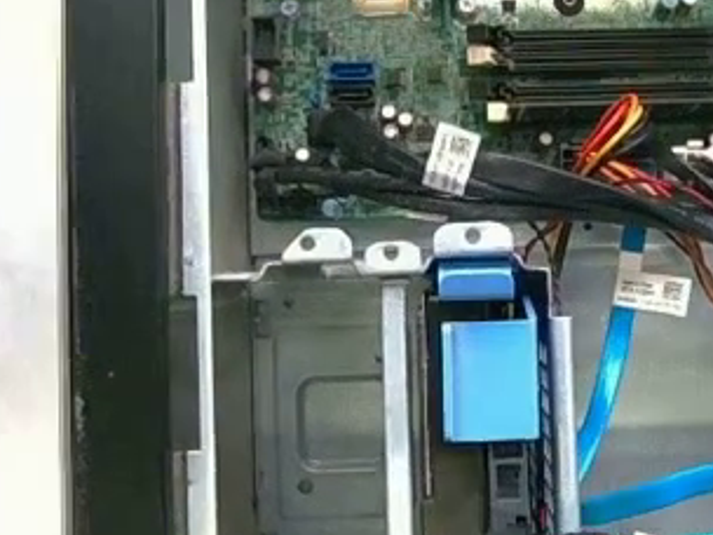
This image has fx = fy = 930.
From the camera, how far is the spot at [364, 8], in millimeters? 347 millimeters
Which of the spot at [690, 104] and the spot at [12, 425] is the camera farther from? the spot at [12, 425]
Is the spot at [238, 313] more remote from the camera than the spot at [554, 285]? yes
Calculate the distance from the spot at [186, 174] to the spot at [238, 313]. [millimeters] 144 millimeters
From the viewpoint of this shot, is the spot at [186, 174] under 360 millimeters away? yes
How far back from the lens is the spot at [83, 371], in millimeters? 195 millimeters
